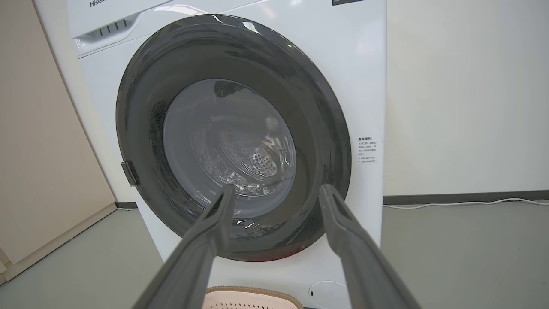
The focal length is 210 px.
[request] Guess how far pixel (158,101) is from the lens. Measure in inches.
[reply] around 14.9 in
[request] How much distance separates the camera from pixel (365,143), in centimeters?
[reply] around 33.2 cm
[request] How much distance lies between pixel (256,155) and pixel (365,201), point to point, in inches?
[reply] around 8.7 in
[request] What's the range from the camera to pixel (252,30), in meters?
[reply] around 0.288 m
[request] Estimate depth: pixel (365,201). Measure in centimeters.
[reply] around 36.6 cm
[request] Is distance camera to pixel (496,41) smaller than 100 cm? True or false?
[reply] true
